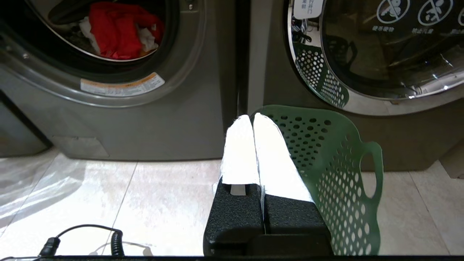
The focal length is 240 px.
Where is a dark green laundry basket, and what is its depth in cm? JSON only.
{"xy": [327, 149], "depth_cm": 68.8}
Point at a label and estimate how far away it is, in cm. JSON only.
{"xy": [139, 87], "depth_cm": 66.0}
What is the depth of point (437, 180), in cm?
83.9
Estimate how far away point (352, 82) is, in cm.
56.8
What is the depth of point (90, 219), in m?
0.755
